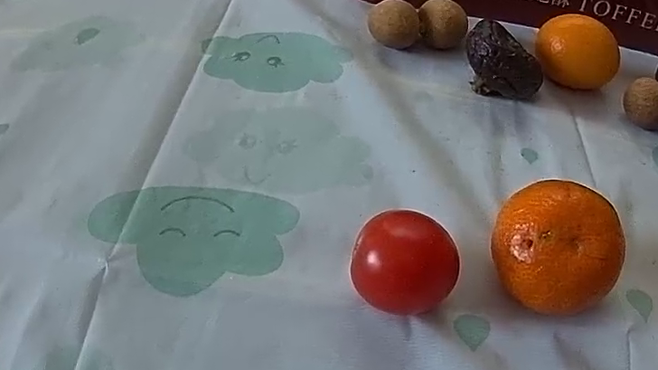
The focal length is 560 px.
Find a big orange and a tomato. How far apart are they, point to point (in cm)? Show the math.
Big orange: pixel (559, 244), depth ~ 14.7 cm
Tomato: pixel (403, 260), depth ~ 14.9 cm
Gap in the image plane ~ 4.6 cm
Depth gap = 14.9 - 14.7 = 0.2 cm
Distance = sqrt(gap in the image plane**2 + depth gap**2) = sqrt(4.6**2 + 0.2**2) = 4.6 cm
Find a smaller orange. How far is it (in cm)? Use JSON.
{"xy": [578, 52], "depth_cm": 21.7}
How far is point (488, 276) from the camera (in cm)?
17.5
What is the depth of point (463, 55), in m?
0.245
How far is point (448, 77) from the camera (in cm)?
23.5
